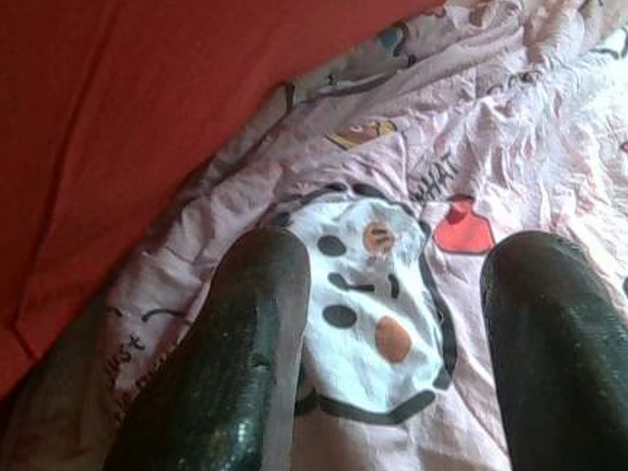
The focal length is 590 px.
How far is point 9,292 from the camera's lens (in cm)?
32.7

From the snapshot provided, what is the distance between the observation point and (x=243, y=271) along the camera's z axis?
0.09 meters

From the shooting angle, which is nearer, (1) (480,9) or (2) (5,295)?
(2) (5,295)

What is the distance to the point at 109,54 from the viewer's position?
0.650ft

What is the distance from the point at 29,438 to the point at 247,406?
487mm

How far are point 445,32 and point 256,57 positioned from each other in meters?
0.46

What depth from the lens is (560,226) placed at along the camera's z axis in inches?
20.06

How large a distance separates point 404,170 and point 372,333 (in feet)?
0.54

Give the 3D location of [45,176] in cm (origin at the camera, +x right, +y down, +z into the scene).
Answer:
(-10.5, -2.3, 23.6)

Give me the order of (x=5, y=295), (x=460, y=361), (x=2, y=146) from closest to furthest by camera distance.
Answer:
(x=2, y=146) → (x=5, y=295) → (x=460, y=361)

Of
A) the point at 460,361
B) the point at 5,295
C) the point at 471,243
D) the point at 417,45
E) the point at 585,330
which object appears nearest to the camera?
the point at 585,330

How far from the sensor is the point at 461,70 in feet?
2.16

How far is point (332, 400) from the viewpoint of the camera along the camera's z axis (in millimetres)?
363

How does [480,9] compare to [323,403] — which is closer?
[323,403]

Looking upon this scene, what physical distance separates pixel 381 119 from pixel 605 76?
0.29m

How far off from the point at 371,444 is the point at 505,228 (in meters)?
0.24

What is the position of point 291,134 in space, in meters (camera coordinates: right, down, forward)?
(-0.023, -0.101, 0.586)

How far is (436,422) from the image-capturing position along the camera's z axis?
0.37 m

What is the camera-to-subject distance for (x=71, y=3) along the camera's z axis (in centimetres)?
16.4

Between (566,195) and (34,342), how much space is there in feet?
1.52

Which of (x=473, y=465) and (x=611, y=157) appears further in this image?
(x=611, y=157)

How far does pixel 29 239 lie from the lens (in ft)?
0.91

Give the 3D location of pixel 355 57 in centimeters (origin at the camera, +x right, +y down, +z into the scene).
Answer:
(4.8, -20.8, 68.1)
